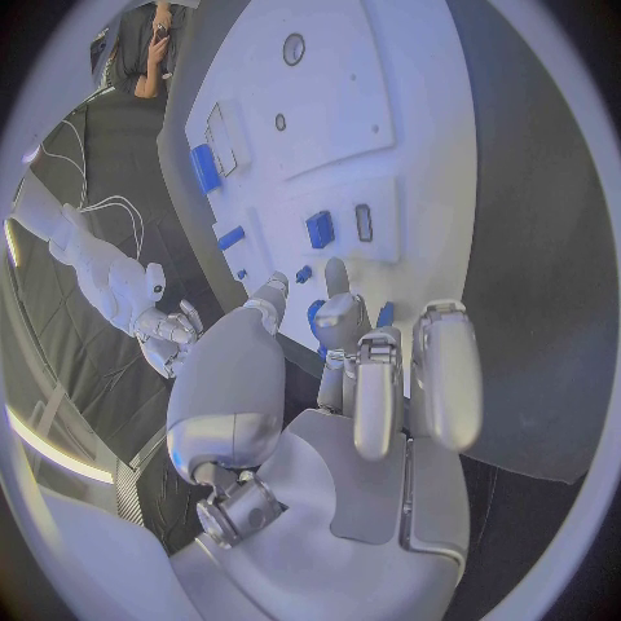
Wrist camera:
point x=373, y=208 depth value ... 11.4 cm
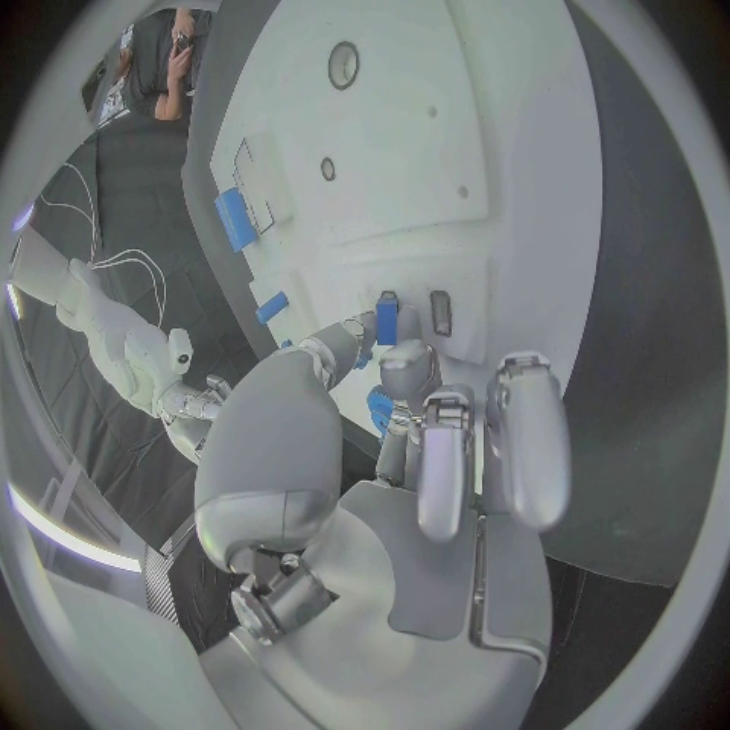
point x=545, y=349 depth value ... 8.7 cm
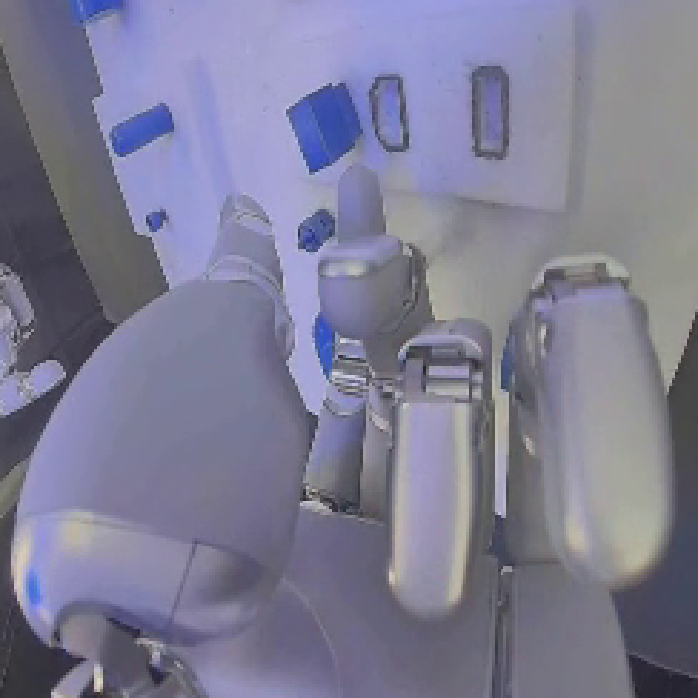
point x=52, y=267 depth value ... 95.3 cm
